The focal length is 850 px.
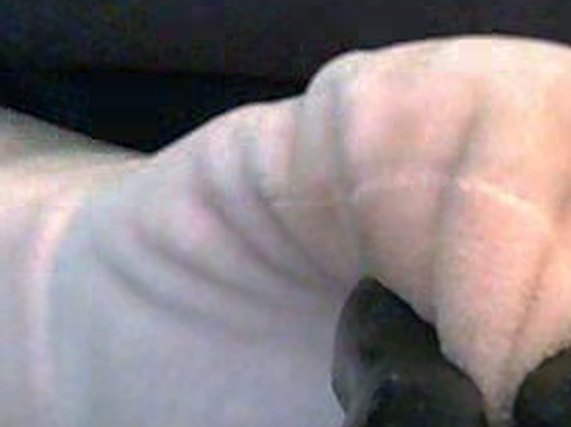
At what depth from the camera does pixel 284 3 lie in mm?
243

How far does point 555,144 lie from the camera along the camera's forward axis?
0.271ft

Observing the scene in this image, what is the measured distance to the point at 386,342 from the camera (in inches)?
3.00

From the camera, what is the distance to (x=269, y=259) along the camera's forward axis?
0.370ft

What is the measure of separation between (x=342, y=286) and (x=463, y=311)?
3.2 centimetres

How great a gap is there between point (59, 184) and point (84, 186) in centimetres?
1.3

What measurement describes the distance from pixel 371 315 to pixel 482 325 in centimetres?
1.3

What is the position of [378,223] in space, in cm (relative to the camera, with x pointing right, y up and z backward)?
(1.0, -0.1, -8.8)

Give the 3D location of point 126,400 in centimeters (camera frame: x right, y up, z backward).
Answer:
(-2.6, -3.0, -13.6)

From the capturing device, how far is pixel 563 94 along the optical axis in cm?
8.6

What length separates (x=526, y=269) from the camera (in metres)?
0.075

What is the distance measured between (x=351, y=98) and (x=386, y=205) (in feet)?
0.043

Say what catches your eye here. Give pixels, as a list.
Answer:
- pink pillow (315,348)

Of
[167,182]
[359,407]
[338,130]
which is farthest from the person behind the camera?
[167,182]

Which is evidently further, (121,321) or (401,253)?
(121,321)

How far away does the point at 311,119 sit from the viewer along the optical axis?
9.7cm

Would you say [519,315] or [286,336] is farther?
[286,336]

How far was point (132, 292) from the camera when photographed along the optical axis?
0.132 metres
